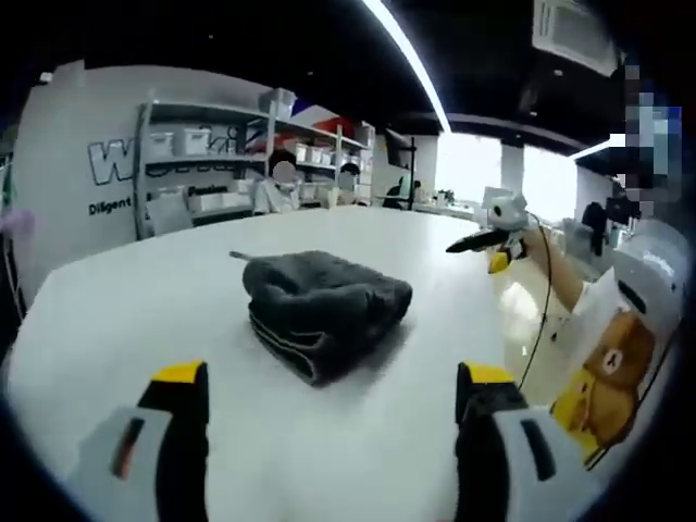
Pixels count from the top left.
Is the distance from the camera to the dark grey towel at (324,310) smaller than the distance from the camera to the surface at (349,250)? yes
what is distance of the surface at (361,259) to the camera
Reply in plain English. Approximately 59.2 centimeters.
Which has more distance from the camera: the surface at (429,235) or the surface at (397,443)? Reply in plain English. The surface at (429,235) is more distant.
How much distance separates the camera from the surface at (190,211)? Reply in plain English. Its depth is about 203.3 centimeters.
